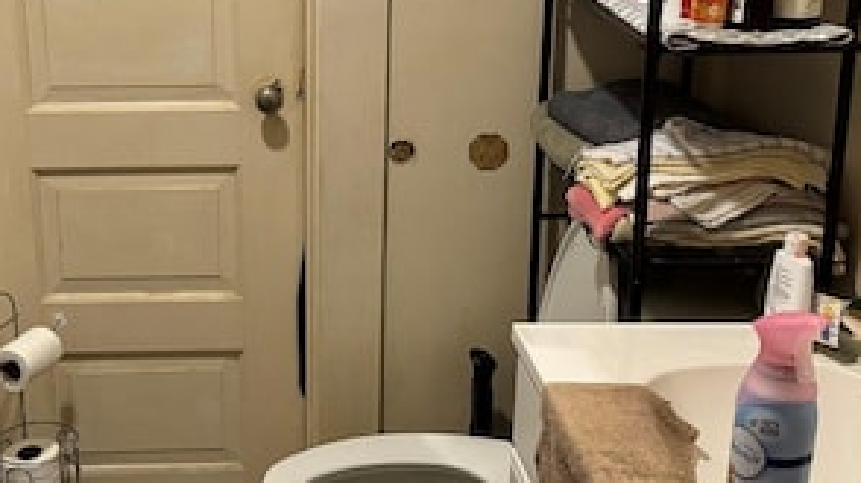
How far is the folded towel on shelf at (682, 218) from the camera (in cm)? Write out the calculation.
Edges: (568, 214), (822, 214)
Actual span ~ 33.7 cm
Span in pixels = 822 - 568 = 254 px
Focal length ~ 1280 px
Distance = focal length * actual span / span in pixels = 1280 * 33.7 / 254 = 169.8 cm
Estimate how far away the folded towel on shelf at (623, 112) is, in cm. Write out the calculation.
Edges: (543, 103), (727, 123)
Actual span ~ 28.8 cm
Span in pixels = sqrt((727 - 543)**2 + (123 - 103)**2) = 185 px
Distance = focal length * actual span / span in pixels = 1280 * 28.8 / 185 = 199.3 cm
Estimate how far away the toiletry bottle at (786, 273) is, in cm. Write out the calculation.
Edges: (791, 232), (788, 313)
Actual span ~ 9.3 cm
Span in pixels = sqrt((791 - 788)**2 + (313 - 232)**2) = 81 px
Distance = focal length * actual span / span in pixels = 1280 * 9.3 / 81 = 147.0 cm
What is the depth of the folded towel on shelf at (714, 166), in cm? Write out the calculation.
Edges: (572, 166), (825, 151)
Actual span ~ 33.8 cm
Span in pixels = sqrt((825 - 572)**2 + (166 - 151)**2) = 253 px
Distance = focal length * actual span / span in pixels = 1280 * 33.8 / 253 = 171.0 cm
